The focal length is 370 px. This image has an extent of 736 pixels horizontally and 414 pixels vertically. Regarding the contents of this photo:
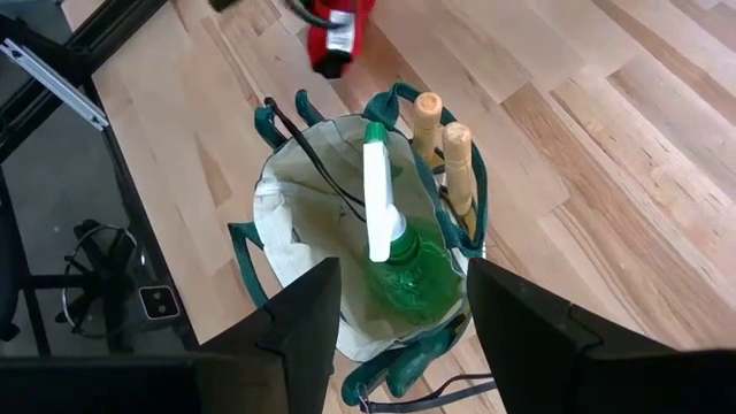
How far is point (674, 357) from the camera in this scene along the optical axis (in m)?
0.043

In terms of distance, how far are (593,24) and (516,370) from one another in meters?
0.413

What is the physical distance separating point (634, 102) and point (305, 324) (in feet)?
1.309

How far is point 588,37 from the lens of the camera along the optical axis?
37.1cm

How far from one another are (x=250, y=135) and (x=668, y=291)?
480mm

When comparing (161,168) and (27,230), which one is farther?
(27,230)

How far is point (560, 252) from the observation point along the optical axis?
1.141 feet

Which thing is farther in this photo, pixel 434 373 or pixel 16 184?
pixel 16 184

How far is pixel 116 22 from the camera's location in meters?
0.596

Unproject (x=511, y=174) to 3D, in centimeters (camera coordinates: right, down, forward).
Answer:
(13.7, -3.3, 37.4)

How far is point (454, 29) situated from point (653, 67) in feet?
0.655

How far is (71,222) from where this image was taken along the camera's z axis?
1820 millimetres

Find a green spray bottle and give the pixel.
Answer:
(390,246)

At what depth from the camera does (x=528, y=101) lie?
0.380 metres

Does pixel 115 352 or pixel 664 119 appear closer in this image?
pixel 664 119

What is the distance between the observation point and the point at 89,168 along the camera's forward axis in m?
1.849

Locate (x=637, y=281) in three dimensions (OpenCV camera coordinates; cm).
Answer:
(23.0, 6.5, 32.4)

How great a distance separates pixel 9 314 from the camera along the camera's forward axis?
1.053m
